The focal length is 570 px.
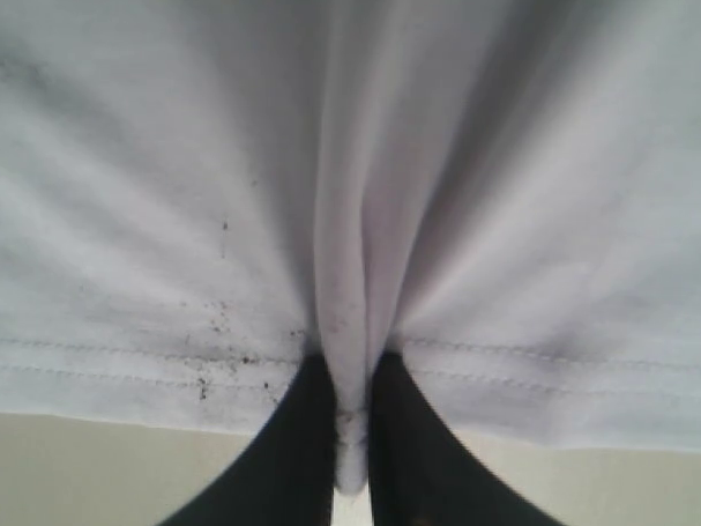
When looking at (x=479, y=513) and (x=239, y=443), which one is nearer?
(x=479, y=513)

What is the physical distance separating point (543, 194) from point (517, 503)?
0.049 meters

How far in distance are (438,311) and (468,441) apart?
3.6 cm

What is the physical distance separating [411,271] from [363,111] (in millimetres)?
30

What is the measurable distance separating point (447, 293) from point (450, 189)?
0.020 m

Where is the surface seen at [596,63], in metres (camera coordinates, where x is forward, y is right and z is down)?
(0.082, 0.036, -0.029)

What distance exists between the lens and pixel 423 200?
0.097 m

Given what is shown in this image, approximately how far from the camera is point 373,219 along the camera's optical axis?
9.8 centimetres

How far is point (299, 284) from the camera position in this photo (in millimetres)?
105

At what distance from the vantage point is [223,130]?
93 millimetres

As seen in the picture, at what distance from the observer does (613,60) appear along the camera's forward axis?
8.2 centimetres

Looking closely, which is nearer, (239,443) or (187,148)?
(187,148)

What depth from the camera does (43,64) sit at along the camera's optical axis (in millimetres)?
89

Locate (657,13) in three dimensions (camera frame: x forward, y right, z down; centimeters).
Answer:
(8.0, 4.4, -3.5)

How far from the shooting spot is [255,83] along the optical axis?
0.291 ft

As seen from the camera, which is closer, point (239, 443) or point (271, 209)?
point (271, 209)

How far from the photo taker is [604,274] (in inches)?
4.05
